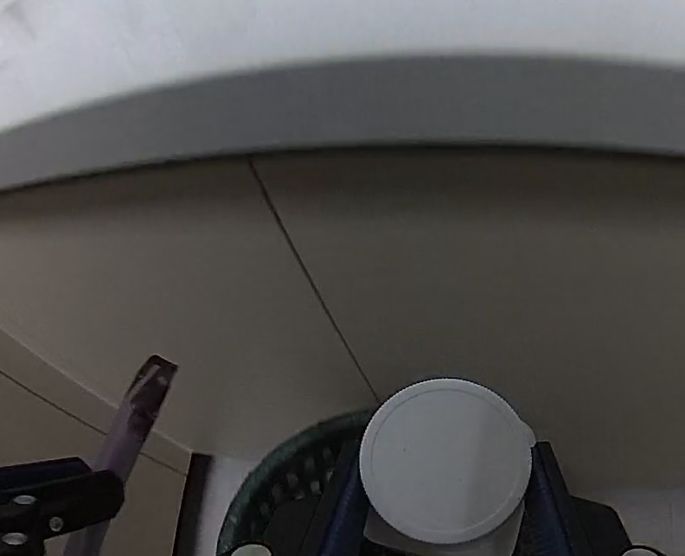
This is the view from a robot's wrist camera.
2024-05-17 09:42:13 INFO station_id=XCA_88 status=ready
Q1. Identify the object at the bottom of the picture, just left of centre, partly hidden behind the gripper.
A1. It is a dark green basket-like container with holes in its side.

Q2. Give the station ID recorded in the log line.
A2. XCA_88

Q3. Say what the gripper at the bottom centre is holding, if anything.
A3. It is holding a white container with a round lid.

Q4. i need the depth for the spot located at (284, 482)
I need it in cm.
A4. 43.8

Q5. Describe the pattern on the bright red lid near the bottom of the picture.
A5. The lid is white rather than red, and it is plain apart from a raised rim.

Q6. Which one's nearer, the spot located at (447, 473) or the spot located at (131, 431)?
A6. spot located at (447, 473)

